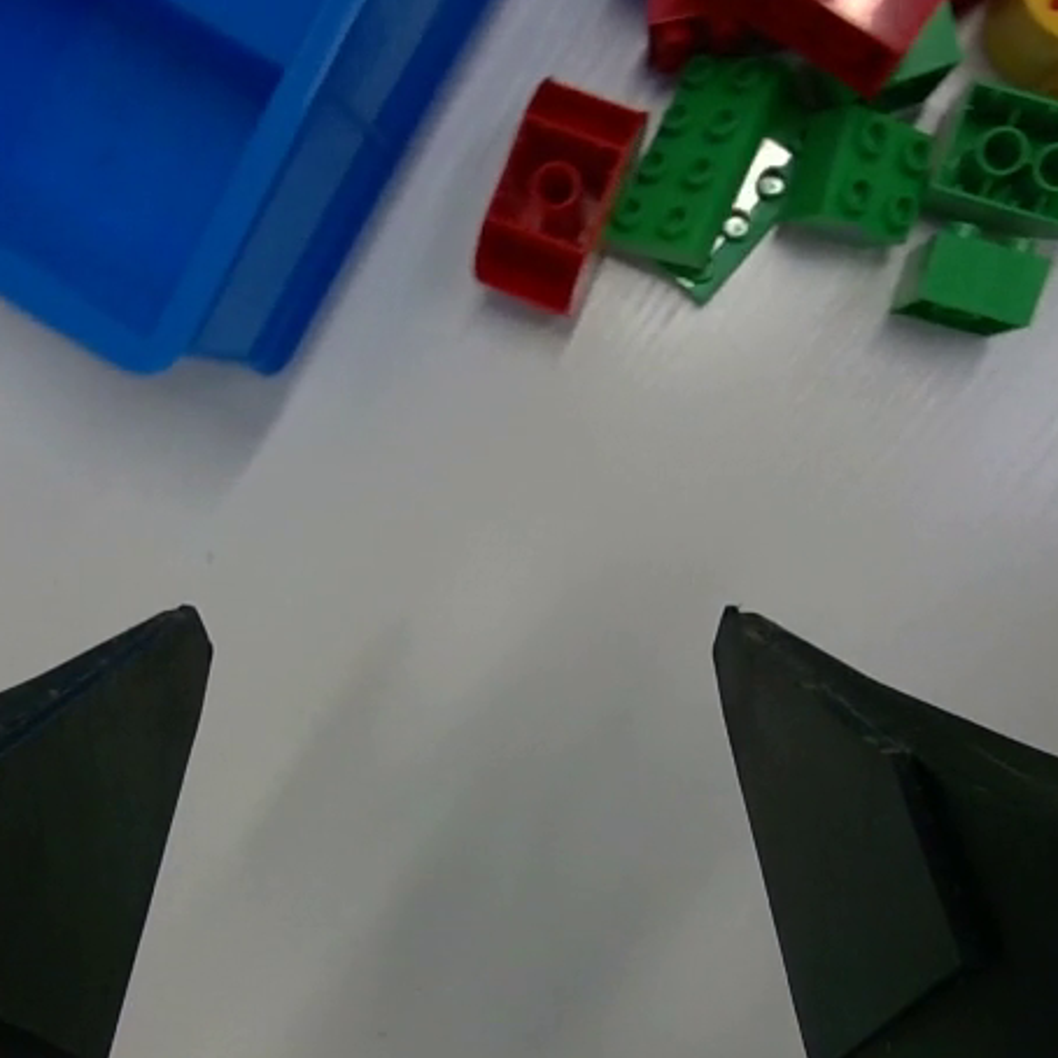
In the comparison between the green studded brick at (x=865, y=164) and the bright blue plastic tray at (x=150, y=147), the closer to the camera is the green studded brick.
